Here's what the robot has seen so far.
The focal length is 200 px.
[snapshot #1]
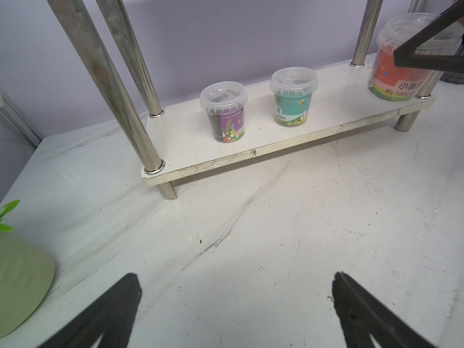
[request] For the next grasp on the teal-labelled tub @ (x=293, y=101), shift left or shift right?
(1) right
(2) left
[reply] 1
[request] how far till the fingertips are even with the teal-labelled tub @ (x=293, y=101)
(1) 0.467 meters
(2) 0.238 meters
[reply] 2
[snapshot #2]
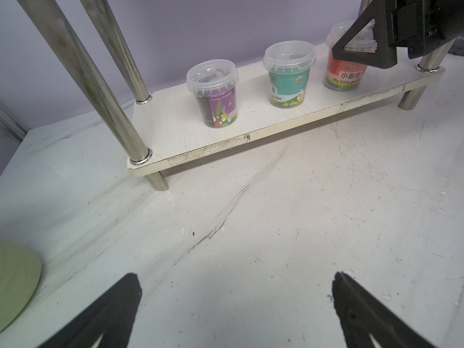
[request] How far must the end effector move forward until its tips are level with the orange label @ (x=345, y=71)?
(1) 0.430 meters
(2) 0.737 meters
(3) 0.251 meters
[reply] 3
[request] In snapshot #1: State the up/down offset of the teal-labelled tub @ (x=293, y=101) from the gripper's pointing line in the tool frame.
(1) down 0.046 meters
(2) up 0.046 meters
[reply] 2
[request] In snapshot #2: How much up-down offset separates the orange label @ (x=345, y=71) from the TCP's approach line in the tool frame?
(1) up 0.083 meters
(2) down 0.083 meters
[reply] 1
